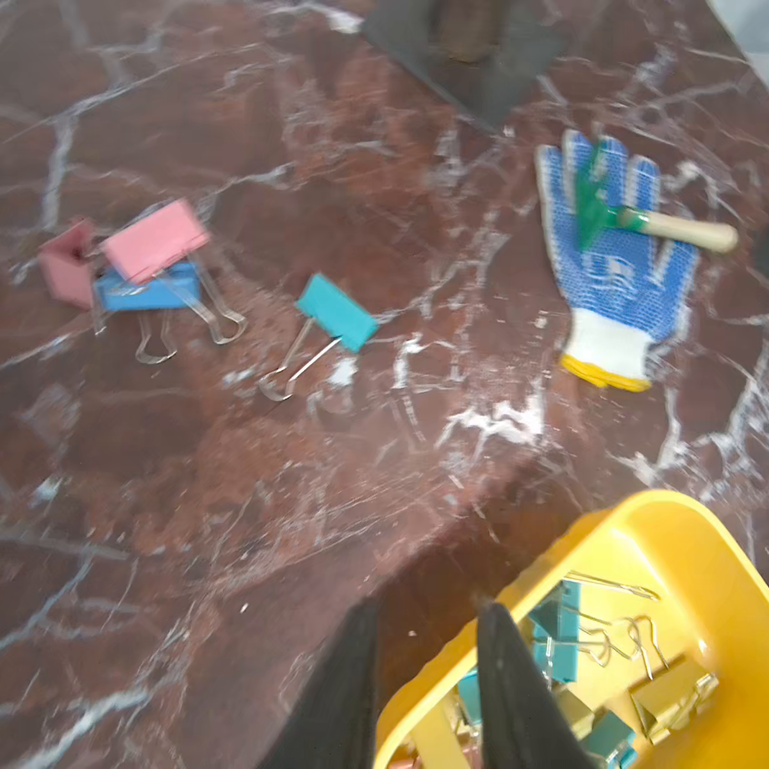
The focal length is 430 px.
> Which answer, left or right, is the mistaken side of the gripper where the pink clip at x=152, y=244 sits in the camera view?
right
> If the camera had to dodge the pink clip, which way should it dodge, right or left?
right
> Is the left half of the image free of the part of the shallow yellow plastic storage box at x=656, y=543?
yes
